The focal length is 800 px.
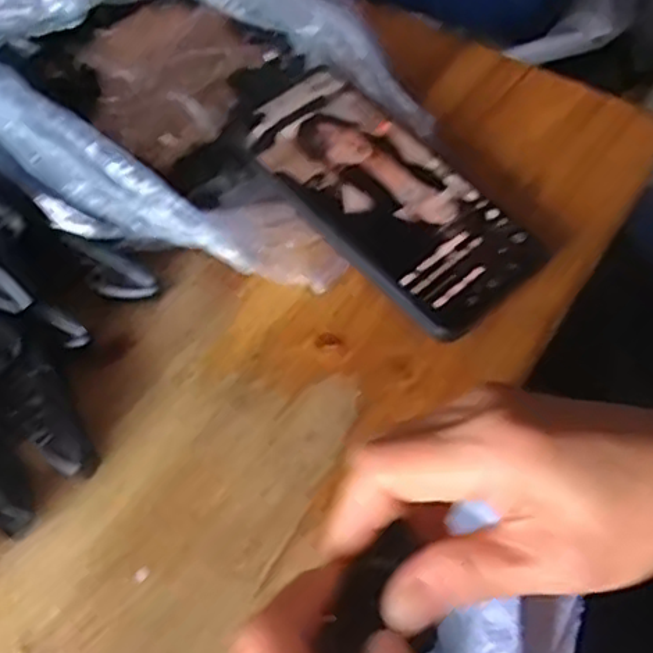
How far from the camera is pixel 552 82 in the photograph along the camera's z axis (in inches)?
19.12

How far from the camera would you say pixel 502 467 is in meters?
0.231

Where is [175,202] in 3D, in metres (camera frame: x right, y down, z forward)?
(-0.072, -0.059, 0.376)

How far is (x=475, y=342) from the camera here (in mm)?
369

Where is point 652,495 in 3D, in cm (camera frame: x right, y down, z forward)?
(9.3, 4.8, 23.4)

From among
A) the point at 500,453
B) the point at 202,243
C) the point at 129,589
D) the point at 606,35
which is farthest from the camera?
the point at 606,35

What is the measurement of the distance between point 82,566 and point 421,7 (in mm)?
825

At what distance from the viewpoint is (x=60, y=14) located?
0.389 metres

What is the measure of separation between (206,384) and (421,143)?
0.569 feet

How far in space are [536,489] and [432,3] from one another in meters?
0.830

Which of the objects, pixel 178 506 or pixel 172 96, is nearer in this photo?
pixel 178 506

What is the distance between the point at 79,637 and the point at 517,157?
337mm

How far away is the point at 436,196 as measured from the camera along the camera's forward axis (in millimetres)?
409

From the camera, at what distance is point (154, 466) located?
34.2cm

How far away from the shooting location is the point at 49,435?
33.3cm

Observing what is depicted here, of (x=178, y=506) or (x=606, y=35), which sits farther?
(x=606, y=35)

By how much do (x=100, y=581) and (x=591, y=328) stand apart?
1.876ft

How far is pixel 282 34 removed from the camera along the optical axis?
481 mm

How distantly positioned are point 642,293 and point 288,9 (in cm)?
45.1

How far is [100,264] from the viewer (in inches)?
14.99

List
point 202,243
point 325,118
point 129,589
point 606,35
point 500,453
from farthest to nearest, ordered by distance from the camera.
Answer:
point 606,35 → point 325,118 → point 202,243 → point 129,589 → point 500,453

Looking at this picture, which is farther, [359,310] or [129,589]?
[359,310]

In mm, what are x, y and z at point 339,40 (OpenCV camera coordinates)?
(7, -161, 451)
